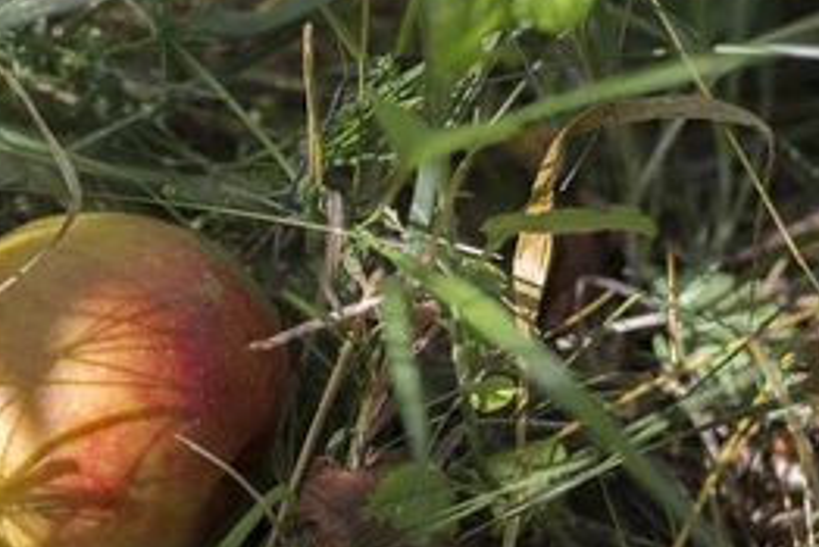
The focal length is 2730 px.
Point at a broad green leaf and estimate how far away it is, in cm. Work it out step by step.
Pixel: (567, 223)
Opposite edges: (482, 226), (654, 220)
Size in pixels = √((654 - 482)² + (226 - 220)²) = 172 px
True size ≈ 3.2 cm
Distance from the camera = focal length · true size / size in pixels = 2730 · 3.2 / 172 = 50.8 cm
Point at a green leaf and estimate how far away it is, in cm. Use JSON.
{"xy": [567, 398], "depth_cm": 45.1}
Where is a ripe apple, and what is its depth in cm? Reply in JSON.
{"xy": [101, 395], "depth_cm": 52.6}
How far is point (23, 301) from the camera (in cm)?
53.4
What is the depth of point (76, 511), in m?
0.53
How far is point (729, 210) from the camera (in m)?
0.65
